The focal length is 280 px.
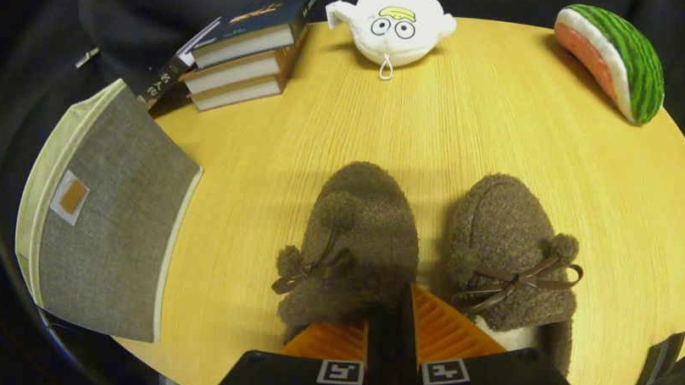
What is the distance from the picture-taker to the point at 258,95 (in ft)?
1.305

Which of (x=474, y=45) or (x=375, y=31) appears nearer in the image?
(x=375, y=31)

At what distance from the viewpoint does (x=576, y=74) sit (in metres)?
0.303

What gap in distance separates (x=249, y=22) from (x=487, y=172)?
0.406 m

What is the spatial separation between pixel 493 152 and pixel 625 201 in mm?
176

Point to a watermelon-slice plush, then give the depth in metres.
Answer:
(614, 60), 0.205 metres

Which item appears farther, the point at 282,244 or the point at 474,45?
the point at 474,45

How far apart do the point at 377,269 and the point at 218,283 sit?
195 mm

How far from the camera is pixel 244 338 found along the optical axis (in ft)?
0.709

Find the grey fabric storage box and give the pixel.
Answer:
(109, 233)

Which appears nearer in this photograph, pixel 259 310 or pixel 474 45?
pixel 259 310

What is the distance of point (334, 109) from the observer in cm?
34.5

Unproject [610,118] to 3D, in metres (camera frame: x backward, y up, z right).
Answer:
(-0.244, 0.120, 0.377)

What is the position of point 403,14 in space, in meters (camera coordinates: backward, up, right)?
(-0.304, 0.282, 0.071)

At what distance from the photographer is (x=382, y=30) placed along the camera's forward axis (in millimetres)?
315

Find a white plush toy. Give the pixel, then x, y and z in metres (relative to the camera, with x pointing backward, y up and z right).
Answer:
(396, 26), at (-0.308, 0.256, 0.061)

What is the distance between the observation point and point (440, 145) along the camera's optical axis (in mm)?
277

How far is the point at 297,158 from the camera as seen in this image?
314 millimetres

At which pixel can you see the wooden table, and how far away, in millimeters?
(491, 115), 286 millimeters

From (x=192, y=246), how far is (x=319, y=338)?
0.246m

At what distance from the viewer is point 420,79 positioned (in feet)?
1.133
